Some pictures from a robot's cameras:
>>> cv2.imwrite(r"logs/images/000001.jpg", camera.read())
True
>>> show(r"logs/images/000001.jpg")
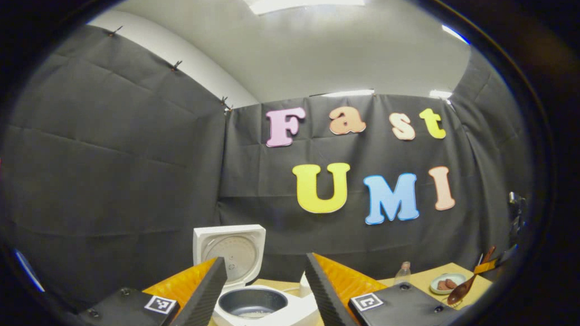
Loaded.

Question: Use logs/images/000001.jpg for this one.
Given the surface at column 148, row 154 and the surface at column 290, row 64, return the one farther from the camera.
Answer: The surface at column 290, row 64

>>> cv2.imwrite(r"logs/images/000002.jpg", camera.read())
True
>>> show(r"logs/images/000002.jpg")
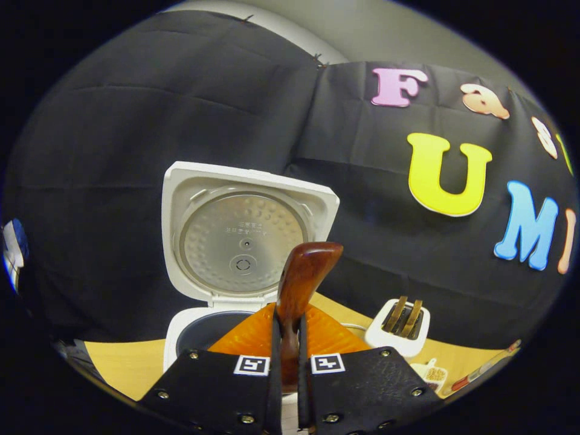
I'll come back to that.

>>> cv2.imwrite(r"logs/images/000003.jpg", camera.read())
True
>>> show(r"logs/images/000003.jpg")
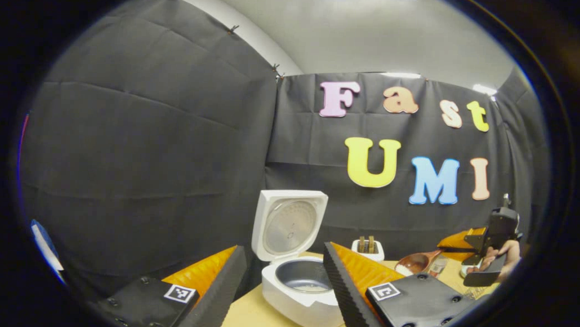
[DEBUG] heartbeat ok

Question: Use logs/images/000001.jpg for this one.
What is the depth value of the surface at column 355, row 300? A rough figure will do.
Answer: 60 millimetres

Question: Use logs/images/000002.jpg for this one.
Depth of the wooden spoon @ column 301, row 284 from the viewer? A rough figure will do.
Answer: 98 millimetres

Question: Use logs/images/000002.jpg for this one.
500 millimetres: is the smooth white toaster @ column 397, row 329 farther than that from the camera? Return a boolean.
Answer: False

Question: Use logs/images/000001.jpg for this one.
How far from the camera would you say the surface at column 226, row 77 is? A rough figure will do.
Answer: 2414 millimetres

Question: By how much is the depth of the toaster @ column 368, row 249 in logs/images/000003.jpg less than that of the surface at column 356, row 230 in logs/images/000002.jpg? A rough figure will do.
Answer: 173 millimetres

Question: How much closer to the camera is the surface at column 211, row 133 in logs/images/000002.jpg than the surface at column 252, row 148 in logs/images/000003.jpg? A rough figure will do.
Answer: 365 millimetres

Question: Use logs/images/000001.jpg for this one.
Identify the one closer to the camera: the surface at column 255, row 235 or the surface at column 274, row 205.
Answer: The surface at column 255, row 235

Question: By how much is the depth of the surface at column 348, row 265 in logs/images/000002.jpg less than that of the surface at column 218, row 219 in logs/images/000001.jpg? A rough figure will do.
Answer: 261 millimetres

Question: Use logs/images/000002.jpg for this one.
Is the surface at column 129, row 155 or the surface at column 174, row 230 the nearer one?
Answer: The surface at column 174, row 230

